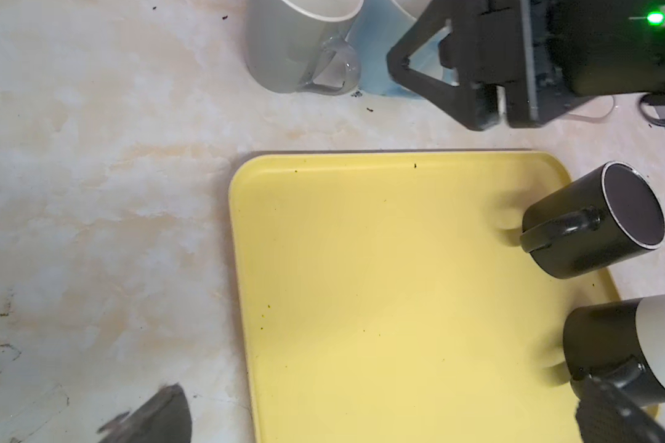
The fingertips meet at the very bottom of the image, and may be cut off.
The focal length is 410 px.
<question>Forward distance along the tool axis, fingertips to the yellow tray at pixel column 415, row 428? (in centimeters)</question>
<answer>12.4 cm</answer>
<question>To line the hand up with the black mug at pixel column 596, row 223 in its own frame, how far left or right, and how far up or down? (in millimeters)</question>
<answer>right: 183 mm / down: 102 mm</answer>
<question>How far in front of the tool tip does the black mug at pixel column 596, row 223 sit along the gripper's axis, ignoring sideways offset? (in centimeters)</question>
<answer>23.5 cm</answer>
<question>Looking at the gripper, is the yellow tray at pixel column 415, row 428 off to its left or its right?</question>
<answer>right</answer>
